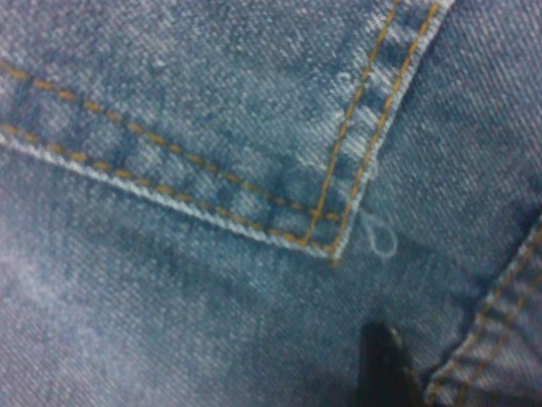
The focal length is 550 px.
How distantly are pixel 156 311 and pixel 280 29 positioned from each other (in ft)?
0.226

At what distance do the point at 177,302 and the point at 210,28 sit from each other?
0.061 metres

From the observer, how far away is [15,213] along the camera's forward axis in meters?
0.123

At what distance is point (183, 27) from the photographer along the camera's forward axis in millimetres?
120

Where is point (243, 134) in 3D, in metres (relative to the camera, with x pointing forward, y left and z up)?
(0.123, 0.006, 0.015)

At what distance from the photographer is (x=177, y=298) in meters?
0.127

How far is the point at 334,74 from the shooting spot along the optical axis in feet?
0.405

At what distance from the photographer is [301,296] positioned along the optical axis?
128 mm

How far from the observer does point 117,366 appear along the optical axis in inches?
5.08

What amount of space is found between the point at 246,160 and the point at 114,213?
0.032 m

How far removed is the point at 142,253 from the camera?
125 mm

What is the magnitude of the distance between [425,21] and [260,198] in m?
0.053

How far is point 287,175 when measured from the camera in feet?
0.405

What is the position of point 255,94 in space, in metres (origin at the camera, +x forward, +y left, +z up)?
(0.123, 0.003, 0.024)

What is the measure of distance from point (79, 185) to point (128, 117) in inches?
0.73

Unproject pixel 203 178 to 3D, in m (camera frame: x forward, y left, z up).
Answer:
(0.122, 0.015, 0.006)

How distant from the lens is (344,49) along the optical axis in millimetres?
123

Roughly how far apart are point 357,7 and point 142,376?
0.097 meters
